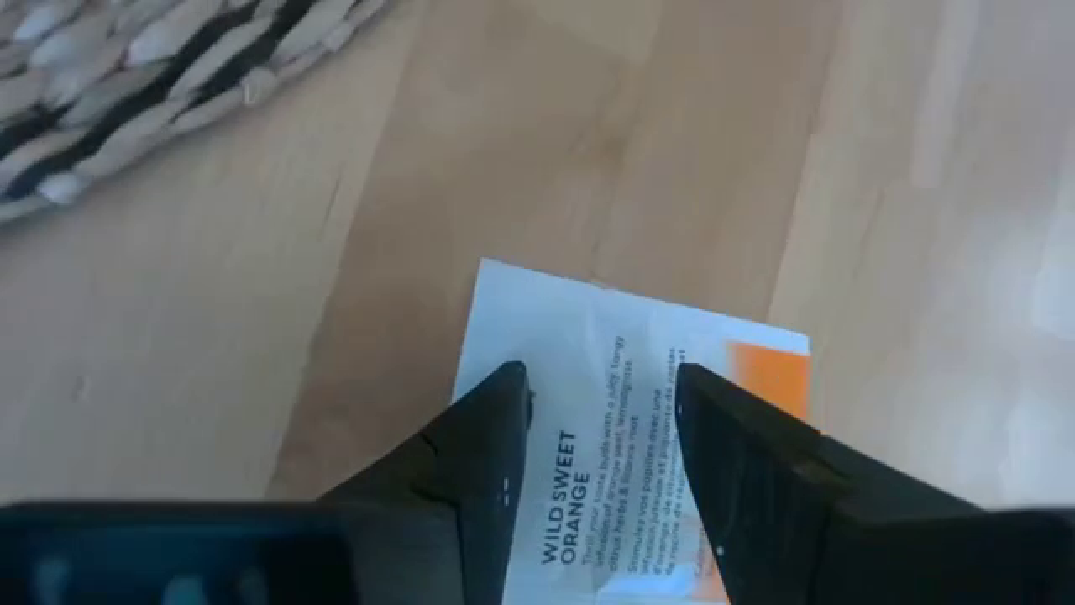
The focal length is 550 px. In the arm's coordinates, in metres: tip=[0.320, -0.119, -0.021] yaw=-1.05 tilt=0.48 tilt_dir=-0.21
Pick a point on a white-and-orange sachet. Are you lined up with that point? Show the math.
White-and-orange sachet: pixel (630, 412)
Going straight down, the gripper lands at: (590, 395)
Gap right in the picture ~ 0.006 m
Gap up in the picture ~ -0.003 m
Picture right, in the arm's axes = (cos(yaw), sin(yaw)) = (cos(-1.05), sin(-1.05)) = (0.498, -0.867)
Picture up, in the arm's axes = (-sin(yaw), cos(yaw)) = (0.867, 0.498)
Move = gap right * picture right + gap up * picture up = 0.006 * (0.498, -0.867) + (-0.003) * (0.867, 0.498) = (0.000, -0.007) m
Goal = tip + move = (0.320, -0.119) + (0.000, -0.007) = (0.320, -0.126) m
Length of the move = sqrt(0.000**2 + (-0.007)**2) = 0.007 m
Lined up (within 0.02 m)? 0.007 < 0.02, so yes
